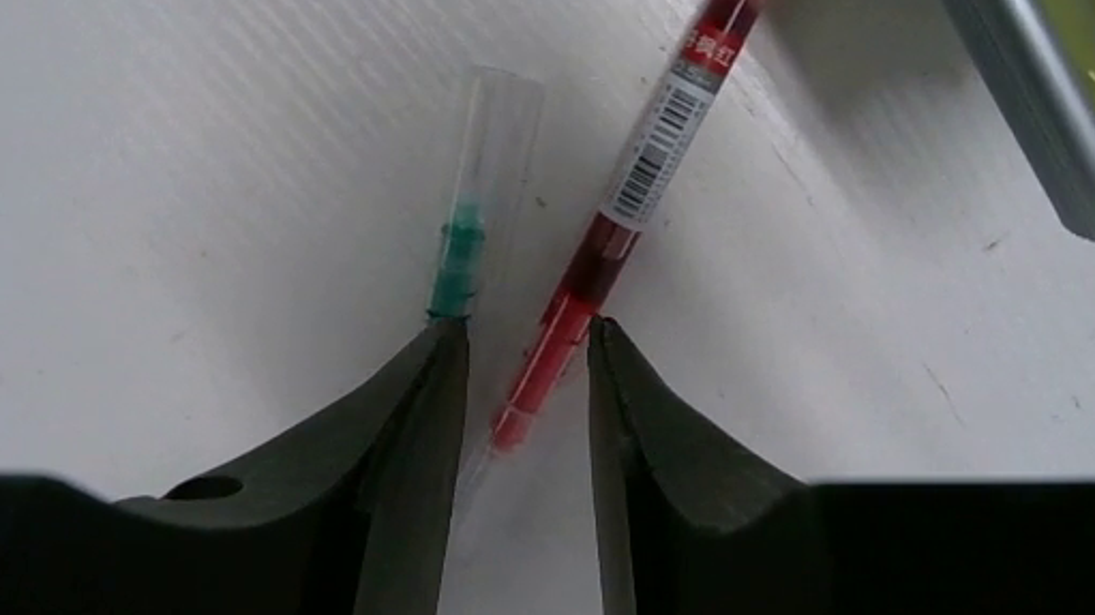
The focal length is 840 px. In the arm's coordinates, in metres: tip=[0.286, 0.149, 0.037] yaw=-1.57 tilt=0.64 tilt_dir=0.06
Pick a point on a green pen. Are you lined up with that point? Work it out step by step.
Green pen: pixel (463, 241)
Going straight down, the gripper lands at: (536, 295)
Gap right in the image ≈ -0.015 m
Gap up in the image ≈ 0.012 m
Image right, in the arm's axes = (cos(yaw), sin(yaw)) = (cos(-1.57), sin(-1.57)) = (0.001, -1.000)
Image up, in the arm's axes = (-sin(yaw), cos(yaw)) = (1.000, 0.001)
Move = gap right · image right + gap up · image up = -0.015 · (0.001, -1.000) + 0.012 · (1.000, 0.001) = (0.012, 0.015) m
New position = tip + move = (0.286, 0.149) + (0.012, 0.015) = (0.298, 0.164) m
Length of the move = √(0.012² + 0.015²) = 0.019 m
Lined up (within 0.02 m)? 0.019 < 0.02, so yes
